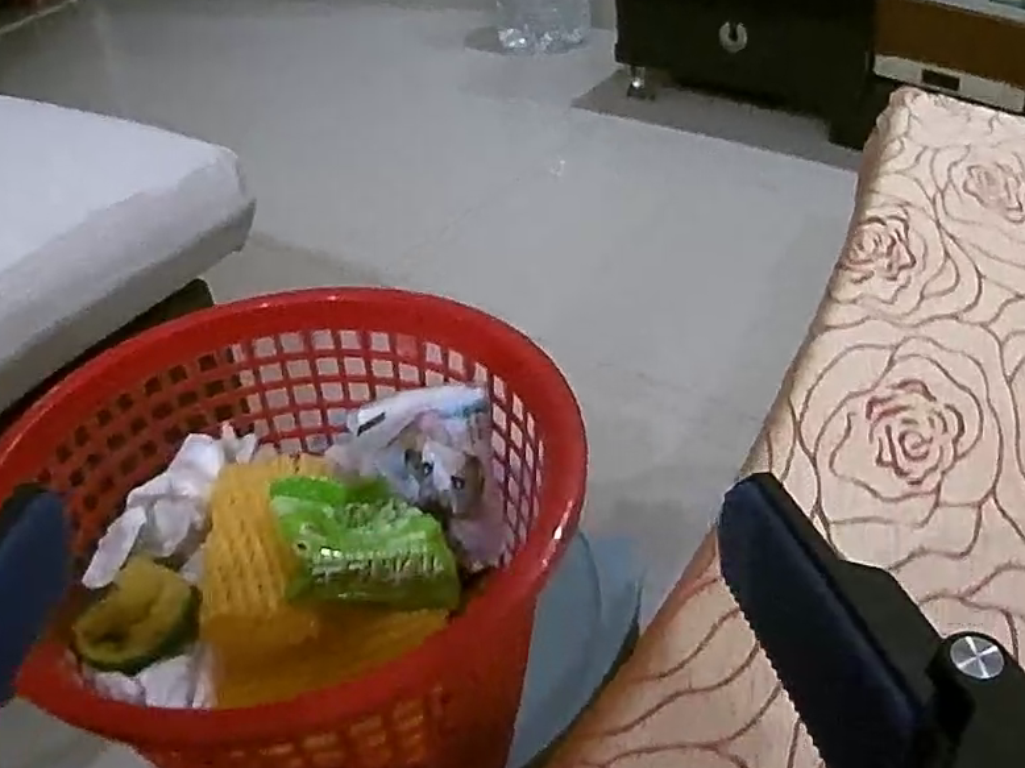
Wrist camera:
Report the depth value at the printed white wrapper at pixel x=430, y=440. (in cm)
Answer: Estimated at 29.4 centimetres.
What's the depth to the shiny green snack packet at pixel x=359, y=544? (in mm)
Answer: That's 265 millimetres.
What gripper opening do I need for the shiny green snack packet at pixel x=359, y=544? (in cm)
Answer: About 6.0 centimetres across.
